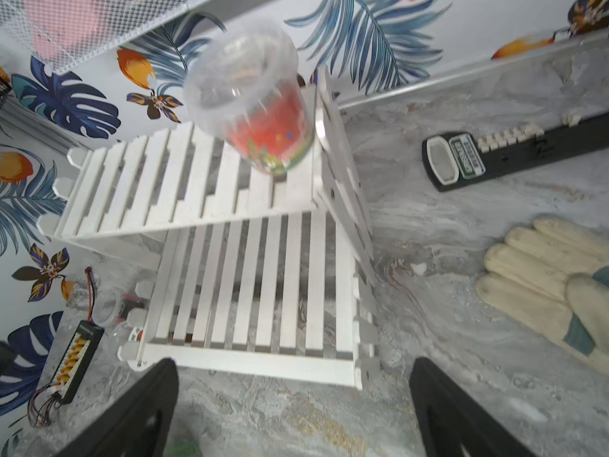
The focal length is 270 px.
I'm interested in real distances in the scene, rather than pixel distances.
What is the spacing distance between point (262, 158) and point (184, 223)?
9.3cm

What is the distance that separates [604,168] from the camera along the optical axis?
0.372 meters

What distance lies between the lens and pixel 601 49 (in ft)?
1.400

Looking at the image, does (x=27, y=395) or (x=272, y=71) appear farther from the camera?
(x=27, y=395)

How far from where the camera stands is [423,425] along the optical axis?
9.0 cm

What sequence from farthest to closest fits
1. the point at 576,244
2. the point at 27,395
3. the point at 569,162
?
1. the point at 27,395
2. the point at 569,162
3. the point at 576,244

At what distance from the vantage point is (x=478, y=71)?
494 millimetres

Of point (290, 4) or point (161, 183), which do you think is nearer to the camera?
point (161, 183)

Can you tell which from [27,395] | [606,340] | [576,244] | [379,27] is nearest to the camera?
[606,340]

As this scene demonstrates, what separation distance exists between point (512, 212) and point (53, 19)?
65.0cm

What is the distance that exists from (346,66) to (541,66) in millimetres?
320

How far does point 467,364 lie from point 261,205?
13.14 inches

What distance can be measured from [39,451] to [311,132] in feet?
2.549

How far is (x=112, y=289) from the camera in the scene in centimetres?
60.9

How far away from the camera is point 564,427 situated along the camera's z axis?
0.998ft

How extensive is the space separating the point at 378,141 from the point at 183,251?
0.387 m

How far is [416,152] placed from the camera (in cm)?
47.1

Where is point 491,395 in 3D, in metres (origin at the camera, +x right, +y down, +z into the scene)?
(0.222, 0.185, 0.333)

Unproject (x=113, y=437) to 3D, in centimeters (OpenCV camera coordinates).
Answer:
(-4.5, 4.6, 6.3)

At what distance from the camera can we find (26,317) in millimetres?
625

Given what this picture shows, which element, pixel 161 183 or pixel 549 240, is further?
pixel 549 240

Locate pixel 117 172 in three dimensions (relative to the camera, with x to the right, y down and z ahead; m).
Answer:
(-0.202, -0.056, 0.282)

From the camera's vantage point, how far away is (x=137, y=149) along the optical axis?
0.276 m
